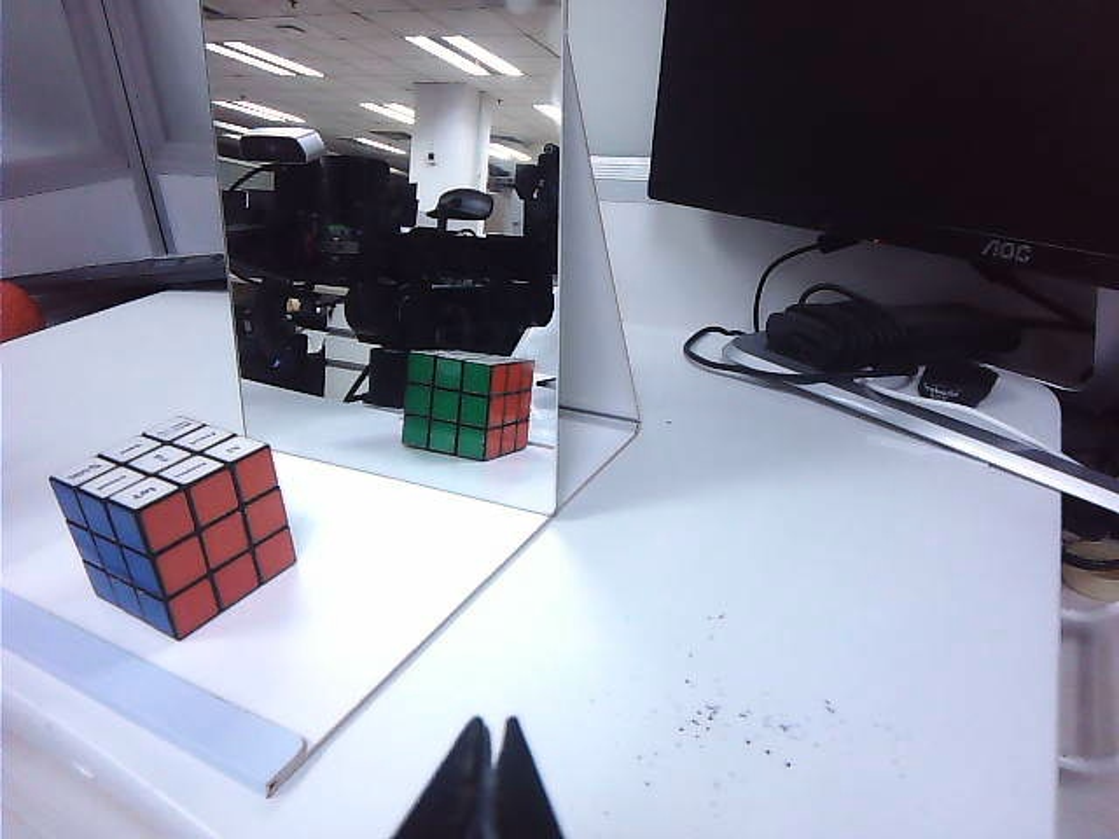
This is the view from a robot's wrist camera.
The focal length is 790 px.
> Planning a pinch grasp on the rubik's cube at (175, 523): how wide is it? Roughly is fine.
About 8 cm
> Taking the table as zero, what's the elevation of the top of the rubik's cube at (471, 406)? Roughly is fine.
About 6 cm
